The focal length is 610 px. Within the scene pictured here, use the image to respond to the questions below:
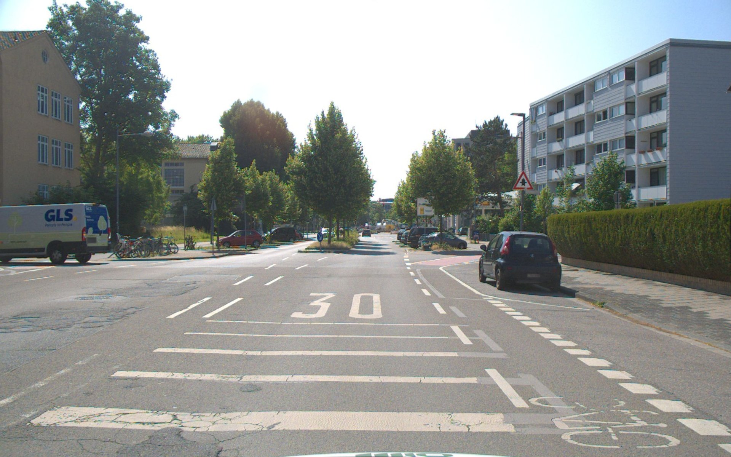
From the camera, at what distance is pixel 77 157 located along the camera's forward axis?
51997 mm

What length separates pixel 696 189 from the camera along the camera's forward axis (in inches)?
1769

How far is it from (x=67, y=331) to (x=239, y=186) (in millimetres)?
34707

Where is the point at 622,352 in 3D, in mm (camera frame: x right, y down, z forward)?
(3142, 1527, 7695)

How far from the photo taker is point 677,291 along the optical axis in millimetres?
14091

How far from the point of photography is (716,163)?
45.2 m

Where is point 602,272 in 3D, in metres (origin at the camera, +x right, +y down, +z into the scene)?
(7.43, 1.46, 19.74)

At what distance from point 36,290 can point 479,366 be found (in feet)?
42.2

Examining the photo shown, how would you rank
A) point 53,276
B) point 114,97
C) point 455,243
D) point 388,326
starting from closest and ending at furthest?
1. point 388,326
2. point 53,276
3. point 455,243
4. point 114,97

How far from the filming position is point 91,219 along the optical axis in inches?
1054

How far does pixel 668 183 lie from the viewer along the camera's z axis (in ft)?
147

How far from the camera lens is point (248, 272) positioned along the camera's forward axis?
2063cm

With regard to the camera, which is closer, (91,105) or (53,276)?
(53,276)

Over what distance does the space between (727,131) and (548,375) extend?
46.6 metres

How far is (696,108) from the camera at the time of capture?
44973 mm

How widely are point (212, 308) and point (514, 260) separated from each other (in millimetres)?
7765

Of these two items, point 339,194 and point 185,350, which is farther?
point 339,194

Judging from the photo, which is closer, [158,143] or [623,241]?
[623,241]

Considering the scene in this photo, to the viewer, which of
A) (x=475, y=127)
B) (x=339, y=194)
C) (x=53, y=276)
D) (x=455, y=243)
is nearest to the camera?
(x=53, y=276)

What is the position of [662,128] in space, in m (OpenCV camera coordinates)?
(22.14, -6.99, 46.73)

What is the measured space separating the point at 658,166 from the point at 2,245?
4386 centimetres

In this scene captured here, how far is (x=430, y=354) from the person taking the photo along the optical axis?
24.7 feet

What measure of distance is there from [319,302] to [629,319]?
5871mm
